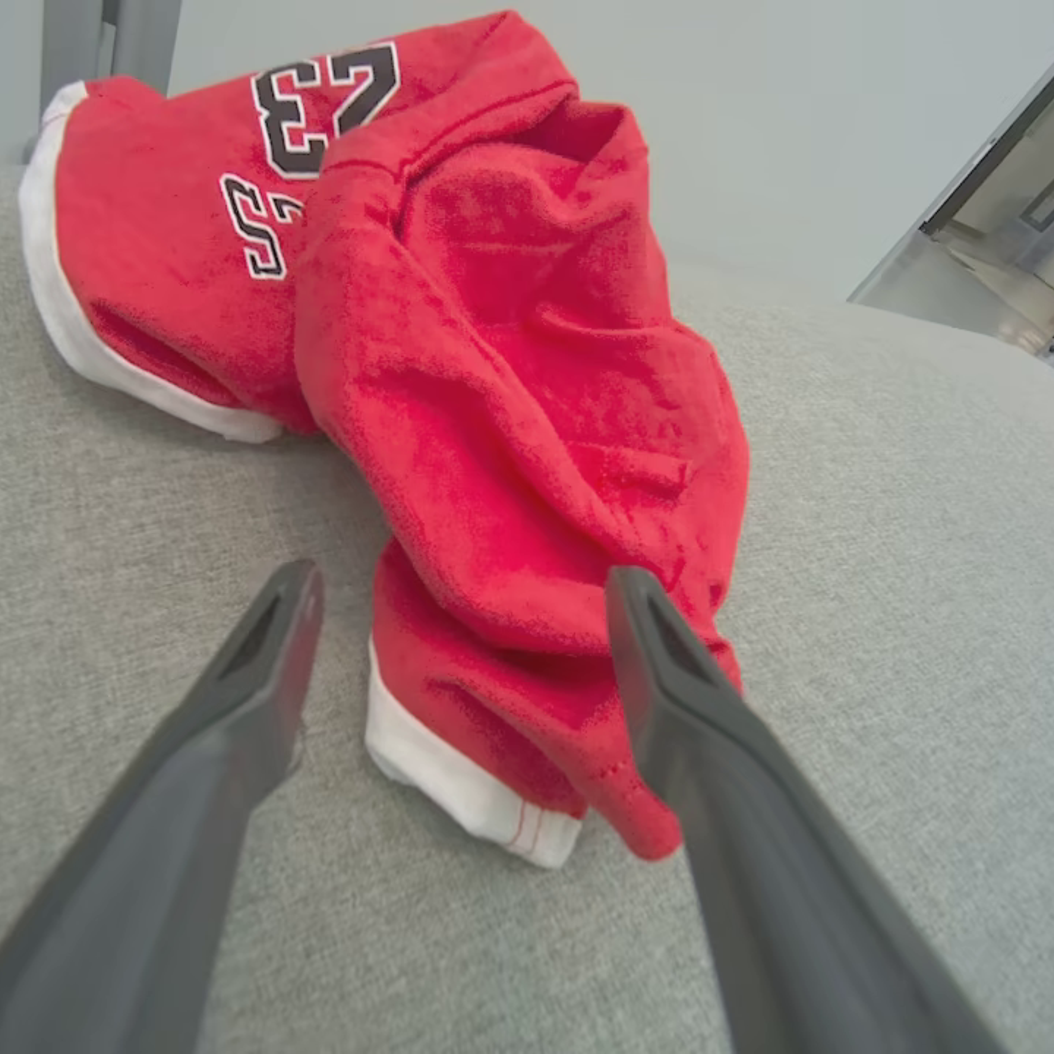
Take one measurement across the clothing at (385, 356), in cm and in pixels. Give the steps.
Real size ≈ 18.8 cm
Endpoints: (285, 67), (562, 861)
Size in pixels = √((562 - 285)² + (861 - 67)²) = 841 px
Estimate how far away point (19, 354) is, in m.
0.190
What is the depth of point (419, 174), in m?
0.146
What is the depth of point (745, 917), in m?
0.063
